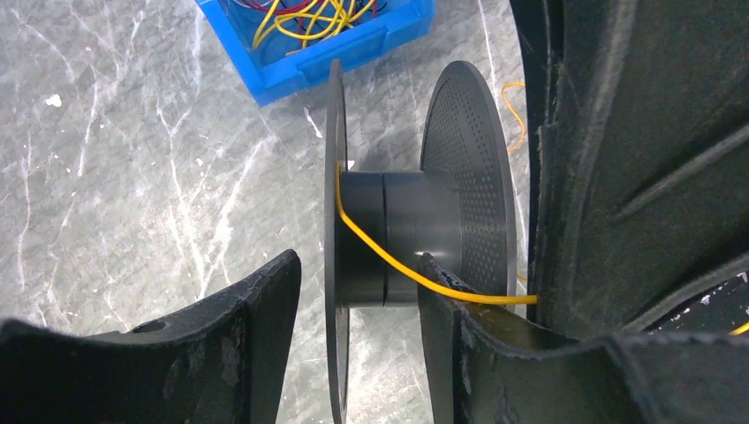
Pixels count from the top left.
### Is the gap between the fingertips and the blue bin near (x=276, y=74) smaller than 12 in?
yes

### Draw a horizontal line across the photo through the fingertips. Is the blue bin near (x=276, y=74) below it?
no

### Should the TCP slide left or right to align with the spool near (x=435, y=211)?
right

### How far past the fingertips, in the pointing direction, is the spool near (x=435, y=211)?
around 1.9 in

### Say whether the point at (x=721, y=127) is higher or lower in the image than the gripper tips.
higher

